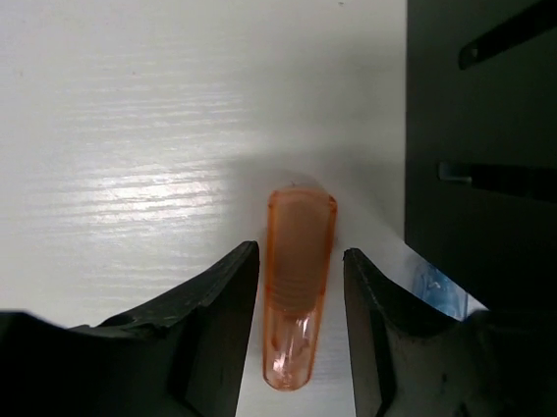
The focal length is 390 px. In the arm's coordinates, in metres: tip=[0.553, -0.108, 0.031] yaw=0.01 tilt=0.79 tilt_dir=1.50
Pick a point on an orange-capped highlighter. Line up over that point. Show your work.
Orange-capped highlighter: pixel (302, 213)
Going straight down, the gripper lands at: (298, 251)
Gap right in the image ≈ 0.002 m
Gap up in the image ≈ 0.015 m
Image right, in the arm's axes = (cos(yaw), sin(yaw)) = (cos(0.01), sin(0.01)) = (1.000, 0.010)
Image up, in the arm's axes = (-sin(yaw), cos(yaw)) = (-0.010, 1.000)
Move = gap right × image right + gap up × image up = 0.002 × (1.000, 0.010) + 0.015 × (-0.010, 1.000) = (0.002, 0.015) m
Goal = tip + move = (0.553, -0.108) + (0.002, 0.015) = (0.555, -0.093) m
Length of the move = √(0.002² + 0.015²) = 0.015 m
Lined up before the move (within 0.02 m)? 0.015 < 0.02, so yes
